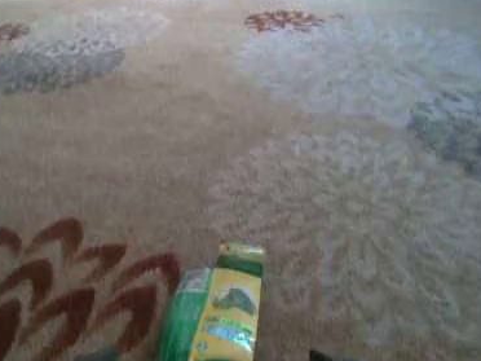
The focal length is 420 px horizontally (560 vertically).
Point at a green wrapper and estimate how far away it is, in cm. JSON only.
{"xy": [211, 340], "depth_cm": 28.7}
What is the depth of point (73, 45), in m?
1.00
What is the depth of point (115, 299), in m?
0.37
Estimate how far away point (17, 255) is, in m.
0.42
